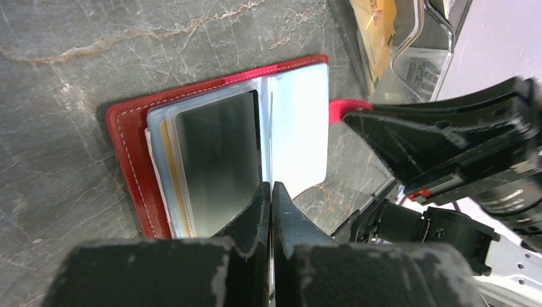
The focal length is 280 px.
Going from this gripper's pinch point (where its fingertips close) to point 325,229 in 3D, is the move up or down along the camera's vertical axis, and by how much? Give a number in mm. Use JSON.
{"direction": "down", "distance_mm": 65}

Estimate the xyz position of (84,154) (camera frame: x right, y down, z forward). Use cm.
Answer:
(-7.1, 0.0, 10.2)

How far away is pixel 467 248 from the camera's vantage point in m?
0.356

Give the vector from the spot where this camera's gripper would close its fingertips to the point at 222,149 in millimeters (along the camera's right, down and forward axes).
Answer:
(-26, -21, -4)

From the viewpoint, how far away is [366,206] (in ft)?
1.371

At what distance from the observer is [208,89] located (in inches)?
5.35

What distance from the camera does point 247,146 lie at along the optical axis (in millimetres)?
158

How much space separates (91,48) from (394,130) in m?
0.205

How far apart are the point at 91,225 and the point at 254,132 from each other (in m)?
0.090

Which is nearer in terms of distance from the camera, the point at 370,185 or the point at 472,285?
the point at 472,285

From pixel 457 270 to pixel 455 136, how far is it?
0.622ft

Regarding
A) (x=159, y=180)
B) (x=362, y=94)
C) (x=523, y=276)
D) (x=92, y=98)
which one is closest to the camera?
(x=92, y=98)

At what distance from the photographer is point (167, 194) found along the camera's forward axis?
130 mm

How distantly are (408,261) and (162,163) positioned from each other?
114 mm

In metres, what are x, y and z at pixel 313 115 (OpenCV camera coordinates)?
(0.027, -0.028, 0.196)

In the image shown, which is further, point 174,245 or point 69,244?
point 69,244

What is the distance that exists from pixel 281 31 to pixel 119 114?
108mm

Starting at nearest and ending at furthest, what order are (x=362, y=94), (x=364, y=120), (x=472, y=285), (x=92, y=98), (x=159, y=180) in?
(x=472, y=285) < (x=92, y=98) < (x=159, y=180) < (x=364, y=120) < (x=362, y=94)

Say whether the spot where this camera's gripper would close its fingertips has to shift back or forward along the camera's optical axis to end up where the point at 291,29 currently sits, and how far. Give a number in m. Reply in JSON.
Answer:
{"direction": "forward", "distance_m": 0.026}

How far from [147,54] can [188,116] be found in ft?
0.099

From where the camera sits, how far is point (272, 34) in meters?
0.164

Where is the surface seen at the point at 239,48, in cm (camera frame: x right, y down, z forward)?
(-1.9, -5.6, 14.6)

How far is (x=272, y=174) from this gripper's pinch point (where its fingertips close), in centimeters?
3.3

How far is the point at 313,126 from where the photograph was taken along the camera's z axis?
20.0 cm

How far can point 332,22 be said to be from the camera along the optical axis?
21.2 centimetres

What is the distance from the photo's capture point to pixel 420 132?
0.207 meters
